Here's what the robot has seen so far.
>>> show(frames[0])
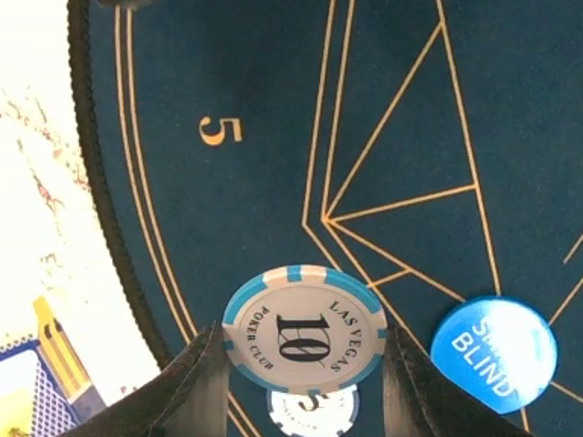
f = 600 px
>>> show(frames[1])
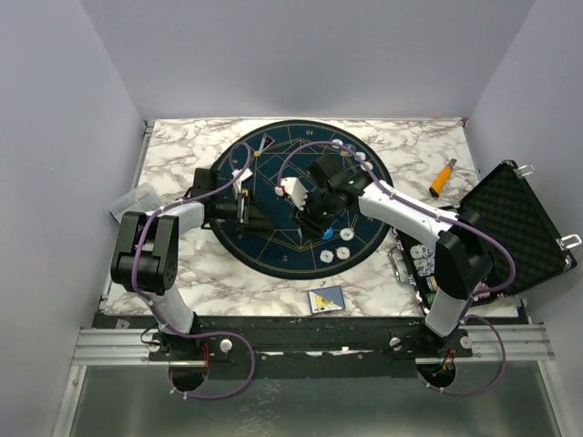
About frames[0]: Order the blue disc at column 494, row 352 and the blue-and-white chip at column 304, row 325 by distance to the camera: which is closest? blue-and-white chip
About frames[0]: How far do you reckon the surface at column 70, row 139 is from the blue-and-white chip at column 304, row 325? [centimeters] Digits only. 15.9
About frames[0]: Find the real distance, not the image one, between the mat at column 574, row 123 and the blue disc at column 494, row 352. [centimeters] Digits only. 9.3
